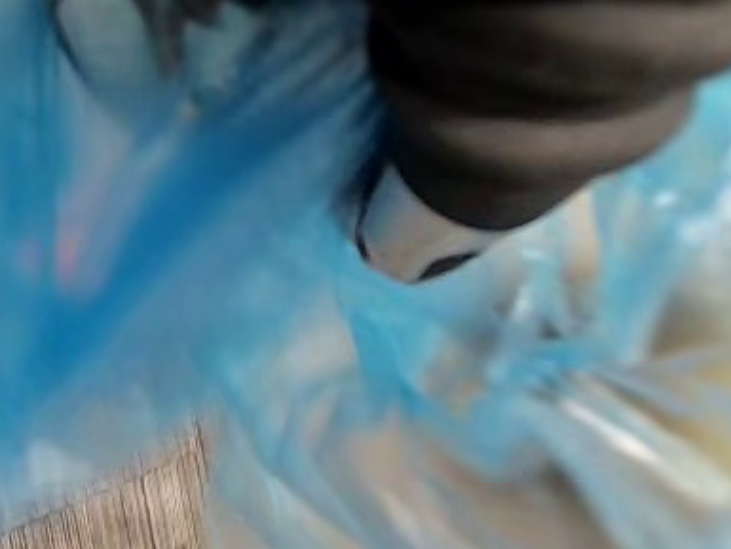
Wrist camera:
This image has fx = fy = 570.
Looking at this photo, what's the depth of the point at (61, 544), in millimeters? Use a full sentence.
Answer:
Relative to the camera, the point at (61, 544) sits at a depth of 544 millimeters.
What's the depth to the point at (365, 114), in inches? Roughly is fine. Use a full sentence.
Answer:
Looking through the camera, the point at (365, 114) is about 3 inches away.
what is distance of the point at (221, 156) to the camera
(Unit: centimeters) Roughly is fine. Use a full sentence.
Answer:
Measured from the camera, the point at (221, 156) is 9 centimeters away.
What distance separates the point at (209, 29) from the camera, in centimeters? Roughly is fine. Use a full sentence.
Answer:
The estimated depth of the point at (209, 29) from the camera is 8 centimeters.
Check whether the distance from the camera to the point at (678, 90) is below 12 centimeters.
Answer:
Yep
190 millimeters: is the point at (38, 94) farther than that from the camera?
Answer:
Nope
